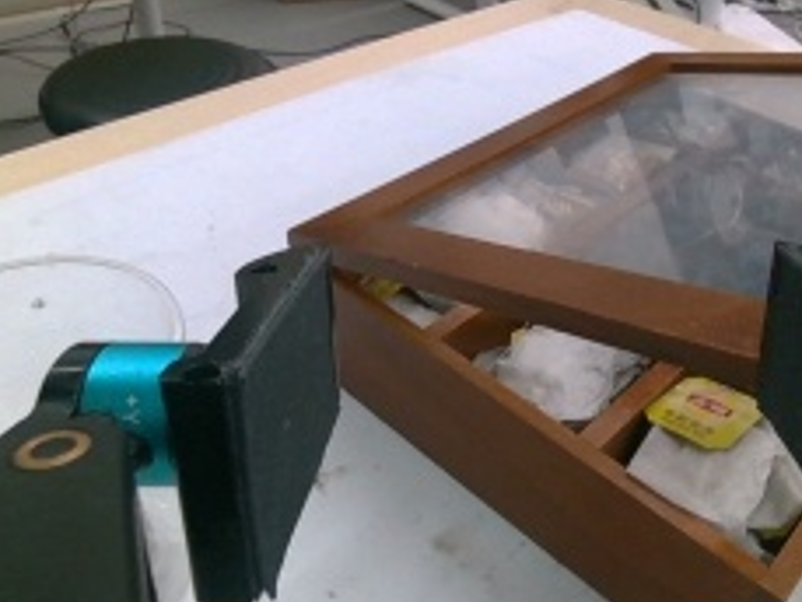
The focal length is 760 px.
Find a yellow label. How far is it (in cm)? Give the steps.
Location: (702, 411)
Endpoints: (668, 395), (745, 429)
Size in pixels = √((745 - 668)² + (429 - 395)²) = 84 px
True size ≈ 2.5 cm
Depth = focal length × true size / size in pixels = 760 × 2.5 / 84 = 22.6 cm
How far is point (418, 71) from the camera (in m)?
0.55
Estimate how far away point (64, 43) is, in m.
2.19
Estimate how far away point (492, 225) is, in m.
0.28
